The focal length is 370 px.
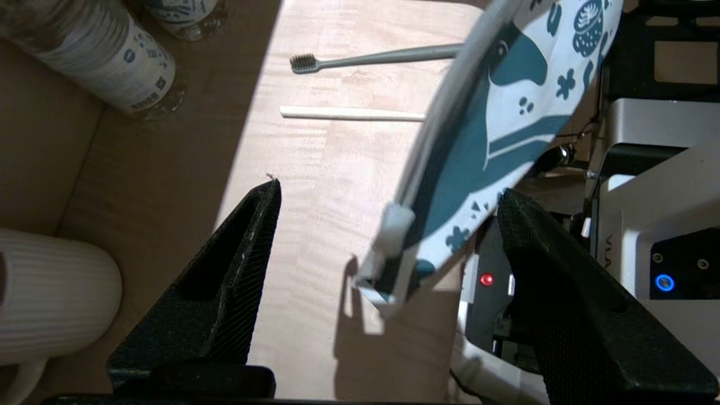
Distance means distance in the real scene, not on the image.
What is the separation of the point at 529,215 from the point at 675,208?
233mm

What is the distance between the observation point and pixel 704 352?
8.47 inches

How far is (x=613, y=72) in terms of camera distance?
0.398m

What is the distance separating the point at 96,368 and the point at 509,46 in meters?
0.370

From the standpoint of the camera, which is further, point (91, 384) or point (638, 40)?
point (638, 40)

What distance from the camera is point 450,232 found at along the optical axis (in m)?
0.157

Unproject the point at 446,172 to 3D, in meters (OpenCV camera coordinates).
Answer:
(0.036, -0.014, 0.151)

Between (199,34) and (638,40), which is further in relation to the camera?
(638,40)

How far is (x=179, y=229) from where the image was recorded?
0.317 metres

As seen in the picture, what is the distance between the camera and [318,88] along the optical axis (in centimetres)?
33.3

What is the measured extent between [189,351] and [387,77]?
30.1 cm

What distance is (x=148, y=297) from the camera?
30.6 centimetres

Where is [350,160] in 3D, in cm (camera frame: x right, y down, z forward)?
(-0.8, -3.9, 31.2)

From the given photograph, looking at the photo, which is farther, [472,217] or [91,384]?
[91,384]

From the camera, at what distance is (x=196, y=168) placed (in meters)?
0.329

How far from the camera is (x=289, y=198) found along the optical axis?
31.1 centimetres

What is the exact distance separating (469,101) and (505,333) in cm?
71.9

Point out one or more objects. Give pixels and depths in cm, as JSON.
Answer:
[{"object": "wooden tabletop", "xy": [332, 185], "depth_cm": 30.8}, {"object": "white ribbed mug", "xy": [51, 293], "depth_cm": 24.5}]
